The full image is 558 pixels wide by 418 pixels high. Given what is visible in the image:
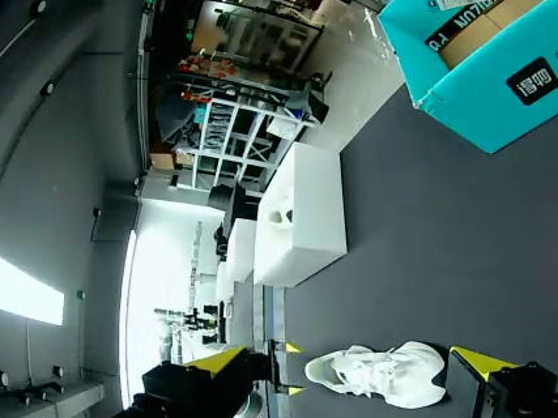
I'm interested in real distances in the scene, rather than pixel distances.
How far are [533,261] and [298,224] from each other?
0.476 m

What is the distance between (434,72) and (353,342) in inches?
21.82

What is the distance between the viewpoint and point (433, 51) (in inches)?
16.11

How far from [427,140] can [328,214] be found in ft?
0.994

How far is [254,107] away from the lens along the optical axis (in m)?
3.365

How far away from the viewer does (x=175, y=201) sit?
16.275ft

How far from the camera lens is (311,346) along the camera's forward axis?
28.37 inches

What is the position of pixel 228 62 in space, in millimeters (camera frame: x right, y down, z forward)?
(-779, -1938, 3245)

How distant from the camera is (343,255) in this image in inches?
25.11

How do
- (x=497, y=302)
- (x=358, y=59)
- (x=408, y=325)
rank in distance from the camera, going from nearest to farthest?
(x=497, y=302) → (x=408, y=325) → (x=358, y=59)

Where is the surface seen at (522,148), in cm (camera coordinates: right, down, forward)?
(30.1, -9.6, 24.6)

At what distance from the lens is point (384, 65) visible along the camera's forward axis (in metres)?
2.142

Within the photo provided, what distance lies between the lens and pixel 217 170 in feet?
15.346

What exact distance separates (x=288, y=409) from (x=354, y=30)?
155.13 inches

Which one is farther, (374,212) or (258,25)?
(258,25)

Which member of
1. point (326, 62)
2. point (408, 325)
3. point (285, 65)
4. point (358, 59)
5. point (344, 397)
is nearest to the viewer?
point (408, 325)

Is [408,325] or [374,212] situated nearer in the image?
[408,325]

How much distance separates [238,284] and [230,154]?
8.696ft

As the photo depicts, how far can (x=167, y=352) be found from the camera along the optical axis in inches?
58.34

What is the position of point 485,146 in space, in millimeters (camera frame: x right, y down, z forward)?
(265, -96, 285)

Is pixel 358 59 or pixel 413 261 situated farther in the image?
pixel 358 59

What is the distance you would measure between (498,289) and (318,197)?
47.1cm

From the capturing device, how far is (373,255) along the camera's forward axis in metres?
0.528
